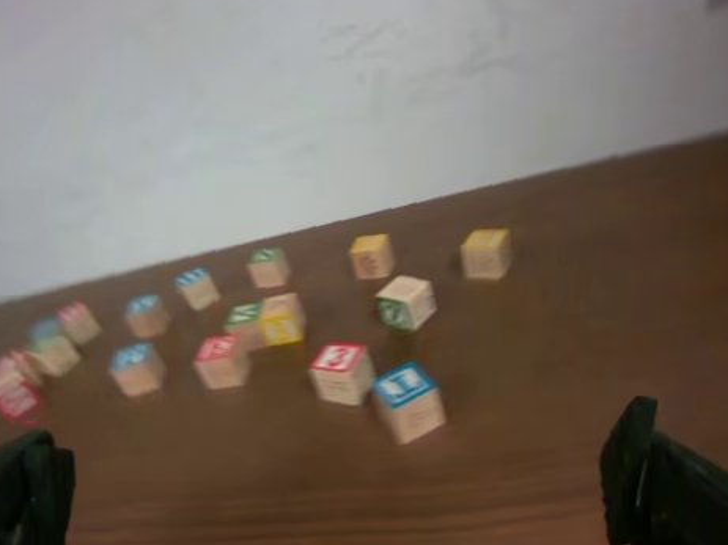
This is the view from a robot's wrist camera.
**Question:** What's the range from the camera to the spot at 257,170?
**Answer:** ~60 centimeters

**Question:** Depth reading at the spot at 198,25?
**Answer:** ~52 centimeters

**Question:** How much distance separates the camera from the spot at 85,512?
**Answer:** ~32 centimeters

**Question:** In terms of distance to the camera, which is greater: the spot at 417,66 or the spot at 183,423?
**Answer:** the spot at 417,66

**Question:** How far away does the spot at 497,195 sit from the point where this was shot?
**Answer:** ~59 centimeters

